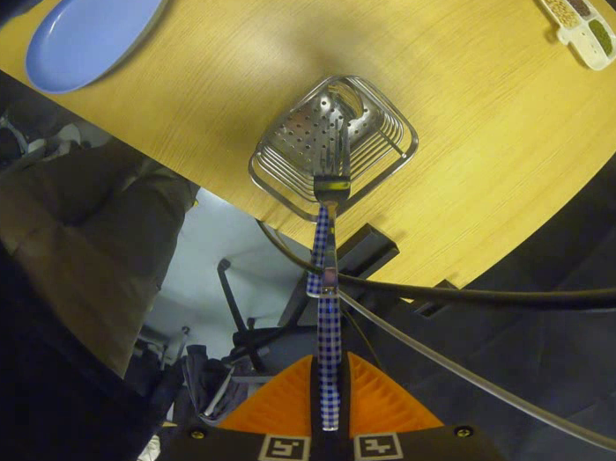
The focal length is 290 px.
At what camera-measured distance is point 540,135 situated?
24.6 cm

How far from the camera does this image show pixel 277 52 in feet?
0.683

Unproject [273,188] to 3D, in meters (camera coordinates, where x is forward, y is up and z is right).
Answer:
(0.292, 0.049, -0.035)

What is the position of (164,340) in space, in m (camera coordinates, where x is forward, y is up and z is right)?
(1.583, -0.798, -0.951)

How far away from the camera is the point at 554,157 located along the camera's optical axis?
26.2 cm

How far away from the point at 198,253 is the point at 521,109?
128.4 cm

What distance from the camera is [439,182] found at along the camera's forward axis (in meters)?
0.295

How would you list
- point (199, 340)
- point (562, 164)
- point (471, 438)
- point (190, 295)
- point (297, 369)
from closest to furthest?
1. point (471, 438)
2. point (297, 369)
3. point (562, 164)
4. point (190, 295)
5. point (199, 340)

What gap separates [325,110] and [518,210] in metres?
0.298

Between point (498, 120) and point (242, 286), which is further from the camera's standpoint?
point (242, 286)

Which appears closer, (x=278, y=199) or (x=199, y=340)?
(x=278, y=199)

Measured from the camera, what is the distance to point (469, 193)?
11.95 inches

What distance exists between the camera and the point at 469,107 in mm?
236

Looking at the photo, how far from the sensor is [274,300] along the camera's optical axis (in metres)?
1.429

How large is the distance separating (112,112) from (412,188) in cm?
34.8

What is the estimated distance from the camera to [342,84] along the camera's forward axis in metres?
0.214

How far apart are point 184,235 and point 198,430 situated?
1.234 metres

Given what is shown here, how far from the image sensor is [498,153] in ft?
0.876

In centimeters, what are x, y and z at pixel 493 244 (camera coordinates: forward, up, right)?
(35.5, -1.9, 26.5)

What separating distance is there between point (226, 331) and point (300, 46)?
170.3 centimetres

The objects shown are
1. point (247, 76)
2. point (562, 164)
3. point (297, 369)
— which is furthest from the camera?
point (562, 164)

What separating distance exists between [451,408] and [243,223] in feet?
3.359
